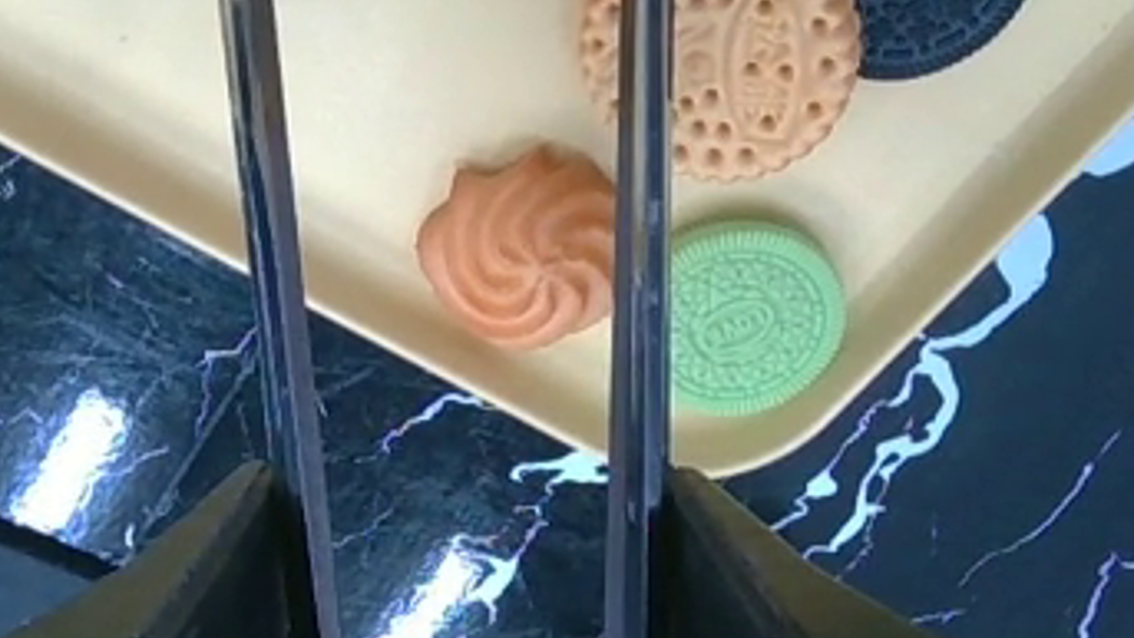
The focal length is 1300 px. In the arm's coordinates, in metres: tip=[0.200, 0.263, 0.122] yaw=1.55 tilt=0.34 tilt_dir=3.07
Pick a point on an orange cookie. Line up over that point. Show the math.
Orange cookie: pixel (768, 38)
Spot straight below the gripper: (463, 130)
Error right in the image ≈ 0.051 m
Error up in the image ≈ 0.024 m
Image right, in the arm's axes = (cos(yaw), sin(yaw)) = (cos(1.55), sin(1.55)) = (0.021, 1.000)
Image up, in the arm's axes = (-sin(yaw), cos(yaw)) = (-1.000, 0.021)
Move = error right * image right + error up * image up = 0.051 * (0.021, 1.000) + 0.024 * (-1.000, 0.021) = (-0.023, 0.052) m
Goal = tip + move = (0.200, 0.263) + (-0.023, 0.052) = (0.177, 0.315) m
Distance to move = sqrt((-0.023)^2 + 0.052^2) = 0.057 m
Lined up to begin with (within 0.02 m)? 0.057 >= 0.02, so no
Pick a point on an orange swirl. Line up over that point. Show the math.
Orange swirl: pixel (517, 252)
Spot straight below the gripper: (463, 130)
Error right in the image ≈ 0.009 m
Error up in the image ≈ -0.021 m
Image right, in the arm's axes = (cos(yaw), sin(yaw)) = (cos(1.55), sin(1.55)) = (0.021, 1.000)
Image up, in the arm's axes = (-sin(yaw), cos(yaw)) = (-1.000, 0.021)
Move = error right * image right + error up * image up = 0.009 * (0.021, 1.000) + (-0.021) * (-1.000, 0.021) = (0.021, 0.009) m
Goal = tip + move = (0.200, 0.263) + (0.021, 0.009) = (0.221, 0.272) m
Distance to move = sqrt(0.021^2 + 0.009^2) = 0.023 m
Lined up to begin with (within 0.02 m)? 0.023 >= 0.02, so no
